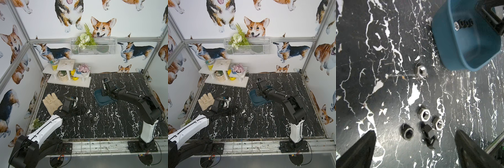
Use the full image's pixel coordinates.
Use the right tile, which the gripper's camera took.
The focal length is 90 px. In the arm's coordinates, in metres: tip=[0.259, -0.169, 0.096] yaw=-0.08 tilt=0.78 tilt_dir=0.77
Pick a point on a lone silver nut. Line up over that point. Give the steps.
Lone silver nut: pixel (421, 71)
Where the gripper would land: (390, 116)
Error right in the picture ≈ 0.067 m
Error up in the picture ≈ 0.083 m
Picture right, in the arm's axes = (cos(yaw), sin(yaw)) = (cos(-0.08), sin(-0.08)) = (0.997, -0.080)
Picture up, in the arm's axes = (-sin(yaw), cos(yaw)) = (0.080, 0.997)
Move = error right × picture right + error up × picture up = 0.067 × (0.997, -0.080) + 0.083 × (0.080, 0.997) = (0.073, 0.077) m
Target = tip + move = (0.259, -0.169) + (0.073, 0.077) = (0.332, -0.092) m
Distance to move = √(0.073² + 0.077²) = 0.106 m
Already lined up (within 0.02 m)? 0.106 ≥ 0.02, so no
